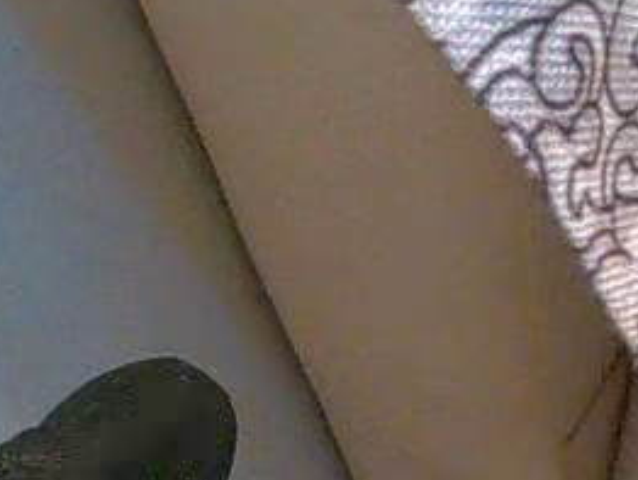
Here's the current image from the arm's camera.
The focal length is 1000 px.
Which is farther away in this picture, pixel <634, 174> or pixel <210, 208>? Format: JSON Answer: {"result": "pixel <210, 208>"}
How distant is pixel <210, 208> from pixel <186, 403> (centimeters)? Format: JSON Answer: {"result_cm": 29.7}
Give the depth of pixel <28, 227> relative to the camera. Answer in centimeters. Format: JSON Answer: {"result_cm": 33.0}
Give me the direct distance from pixel <171, 303> to pixel <113, 220>. Answer in centimeters. Format: JSON Answer: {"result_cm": 4.5}
Checking: how far is pixel <113, 220> from my camera right now (centimeters)? Format: JSON Answer: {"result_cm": 35.5}
farther from camera: pixel <171, 303> or pixel <186, 403>? Format: JSON Answer: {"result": "pixel <171, 303>"}
Along the viewing direction, how far away is pixel <519, 359> (centimeters)? Format: JSON Answer: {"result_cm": 32.0}
How distant is pixel <634, 174> from pixel <28, 227> (centimeters)? Format: JSON Answer: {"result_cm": 22.7}
